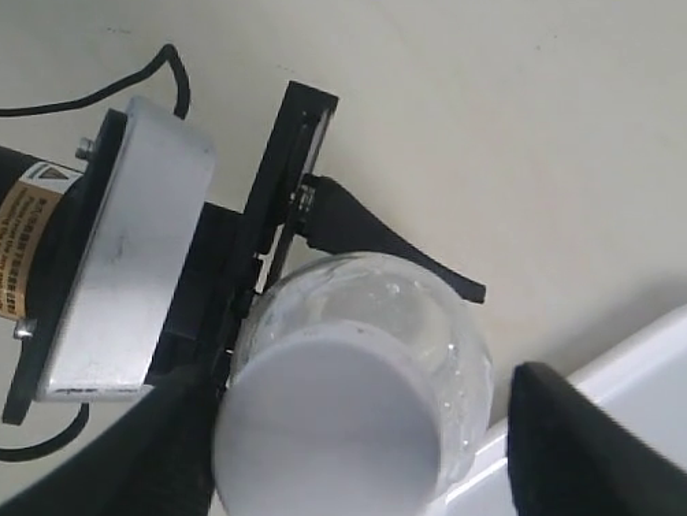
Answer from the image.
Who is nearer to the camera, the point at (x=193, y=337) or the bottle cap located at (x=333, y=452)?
The bottle cap located at (x=333, y=452) is closest.
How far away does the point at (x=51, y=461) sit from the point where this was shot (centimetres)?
I'd say 37.0cm.
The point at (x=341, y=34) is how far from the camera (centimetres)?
Roughly 40.9cm from the viewpoint.
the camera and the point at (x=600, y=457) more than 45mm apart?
yes
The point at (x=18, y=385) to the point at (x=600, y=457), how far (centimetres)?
About 13.0cm, straight-line.
